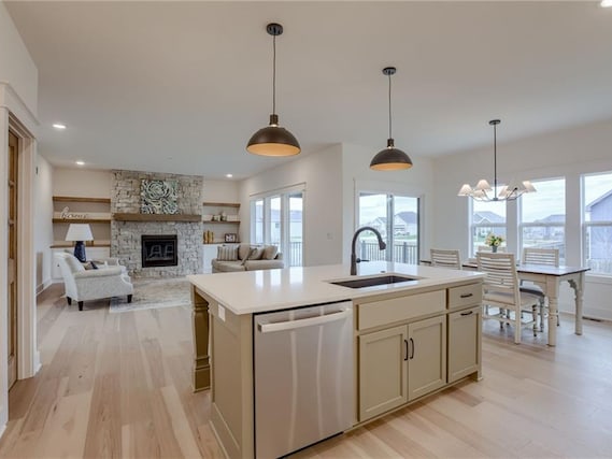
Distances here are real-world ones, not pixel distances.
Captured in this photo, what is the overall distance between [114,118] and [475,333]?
187 inches

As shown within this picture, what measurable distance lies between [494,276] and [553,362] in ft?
3.26

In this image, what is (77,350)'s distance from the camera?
3.42m

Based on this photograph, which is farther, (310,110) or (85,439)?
(310,110)

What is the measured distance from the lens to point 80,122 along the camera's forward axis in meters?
4.47

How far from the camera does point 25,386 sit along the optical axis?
8.75 feet

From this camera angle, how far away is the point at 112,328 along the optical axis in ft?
13.6

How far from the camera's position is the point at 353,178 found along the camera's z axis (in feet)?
18.1

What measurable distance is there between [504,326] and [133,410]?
13.5ft

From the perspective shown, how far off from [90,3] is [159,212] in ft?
22.8

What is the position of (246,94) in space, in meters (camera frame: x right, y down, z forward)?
(-0.61, -1.41, 3.48)

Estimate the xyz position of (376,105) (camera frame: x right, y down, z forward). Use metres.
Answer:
(0.82, -1.42, 3.78)

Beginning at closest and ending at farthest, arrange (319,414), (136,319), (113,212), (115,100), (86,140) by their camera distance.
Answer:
(319,414) → (115,100) → (136,319) → (86,140) → (113,212)

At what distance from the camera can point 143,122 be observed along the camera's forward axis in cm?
446

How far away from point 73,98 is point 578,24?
4603 mm

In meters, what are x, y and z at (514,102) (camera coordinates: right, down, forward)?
(2.35, -1.43, 3.63)

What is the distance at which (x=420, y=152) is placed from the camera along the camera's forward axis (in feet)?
19.9

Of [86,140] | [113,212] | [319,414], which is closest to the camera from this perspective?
[319,414]

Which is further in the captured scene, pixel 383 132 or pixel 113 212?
pixel 113 212

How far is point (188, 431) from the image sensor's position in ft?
6.74

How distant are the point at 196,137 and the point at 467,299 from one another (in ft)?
14.5

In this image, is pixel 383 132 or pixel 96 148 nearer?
pixel 383 132

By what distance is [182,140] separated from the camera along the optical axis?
5393 millimetres
